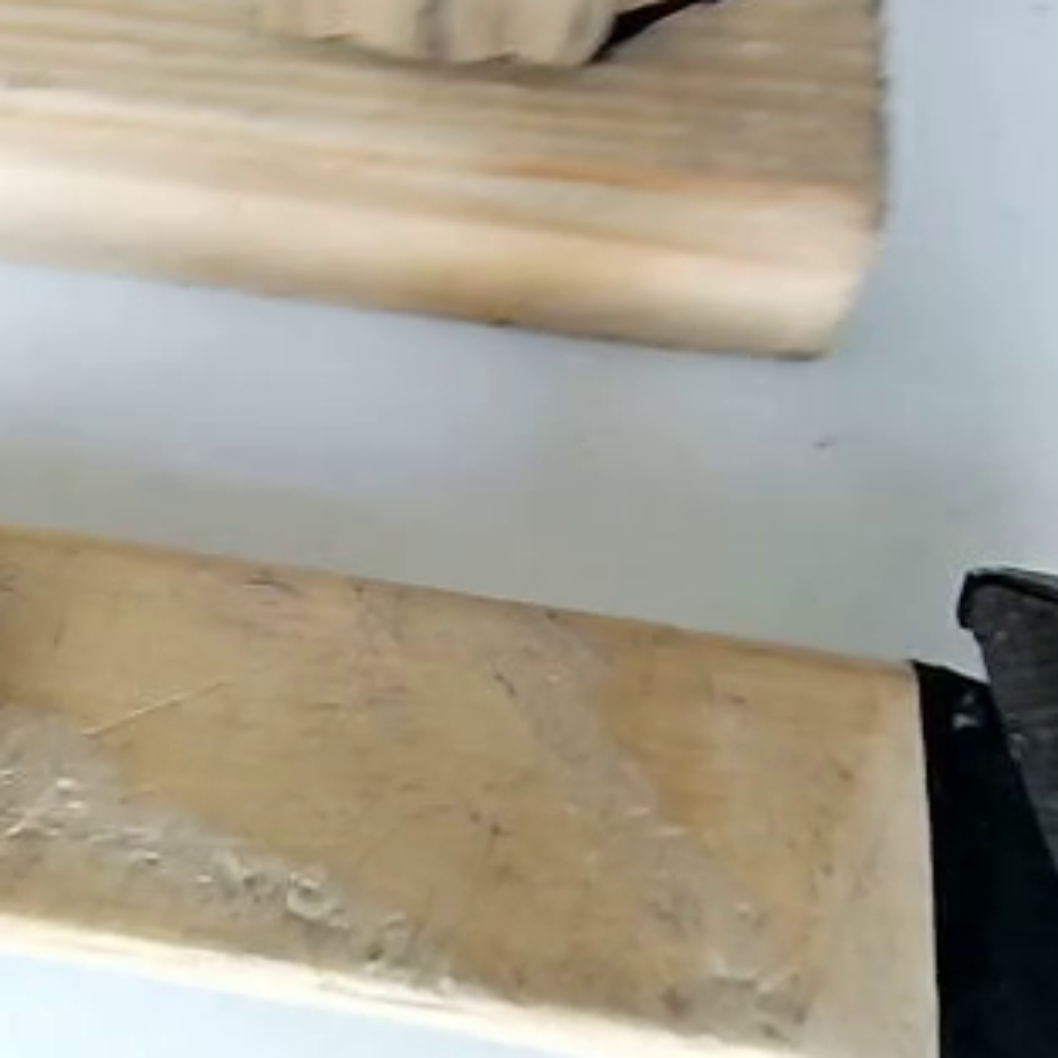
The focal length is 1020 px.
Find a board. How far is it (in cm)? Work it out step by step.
Location: (603, 839)
Edge pixels: (98, 958), (162, 554)
Span in pixels = √((162 - 98)² + (958 - 554)²) = 409 px
Actual span ≈ 3.5 cm
Depth = focal length × actual span / span in pixels = 1020 × 3.5 / 409 = 8.7 cm
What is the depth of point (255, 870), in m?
0.087
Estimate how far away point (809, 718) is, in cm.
9.0
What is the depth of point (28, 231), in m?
0.119
